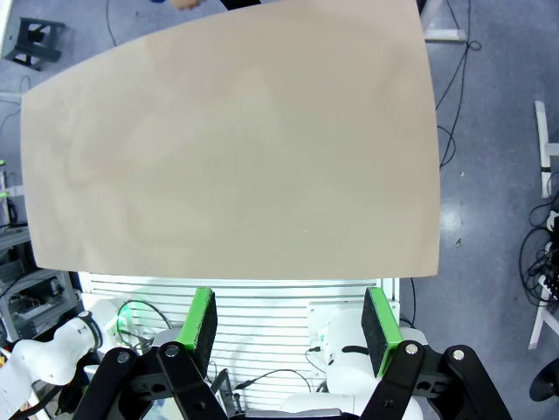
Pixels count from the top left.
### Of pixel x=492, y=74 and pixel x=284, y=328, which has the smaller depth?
I'd say pixel x=284, y=328.

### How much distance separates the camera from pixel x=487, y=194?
Pixel x=487, y=194 sits about 1.33 m away.

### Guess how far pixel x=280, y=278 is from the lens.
0.67 m or so.

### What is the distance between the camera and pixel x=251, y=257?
Its depth is about 0.67 m.

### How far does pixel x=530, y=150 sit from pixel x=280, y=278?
1.46 m or so.

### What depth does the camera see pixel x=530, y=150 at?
1.23 m.

